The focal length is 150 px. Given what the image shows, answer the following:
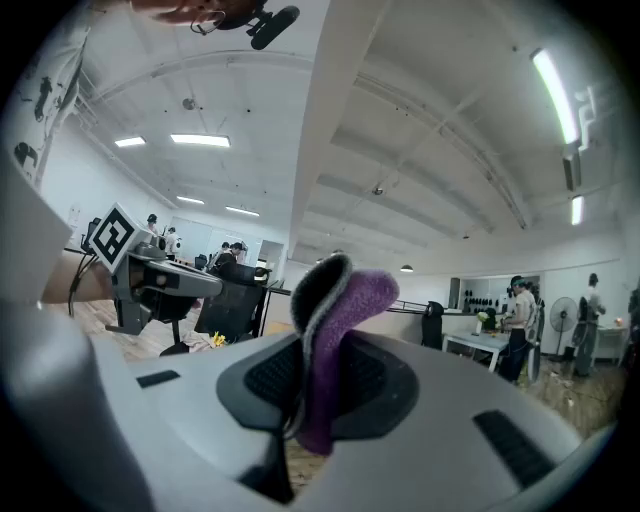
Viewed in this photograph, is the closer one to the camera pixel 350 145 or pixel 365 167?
pixel 350 145

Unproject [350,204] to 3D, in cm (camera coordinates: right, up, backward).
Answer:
(89.5, 143.9, -427.8)

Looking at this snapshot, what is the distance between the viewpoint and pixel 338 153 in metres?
2.714

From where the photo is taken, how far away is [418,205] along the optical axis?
357.0 cm

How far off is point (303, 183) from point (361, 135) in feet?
5.449

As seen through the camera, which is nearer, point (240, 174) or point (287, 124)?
point (287, 124)

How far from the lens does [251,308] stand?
1.143 m

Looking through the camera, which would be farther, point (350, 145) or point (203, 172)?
point (203, 172)

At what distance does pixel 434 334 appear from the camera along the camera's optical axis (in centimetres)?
125.7

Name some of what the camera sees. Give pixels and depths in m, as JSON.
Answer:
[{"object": "cloth", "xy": [335, 330], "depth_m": 0.081}]

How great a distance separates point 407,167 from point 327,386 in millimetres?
3507

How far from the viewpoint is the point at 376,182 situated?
10.789 feet

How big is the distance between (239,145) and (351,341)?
3873mm

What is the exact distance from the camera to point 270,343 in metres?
0.073

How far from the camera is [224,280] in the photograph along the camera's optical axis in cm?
119.1

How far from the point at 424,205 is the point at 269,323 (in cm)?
441.7

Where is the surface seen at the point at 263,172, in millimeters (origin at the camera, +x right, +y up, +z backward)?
(-1445, 2059, -3438)

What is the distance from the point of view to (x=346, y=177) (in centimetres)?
338.8
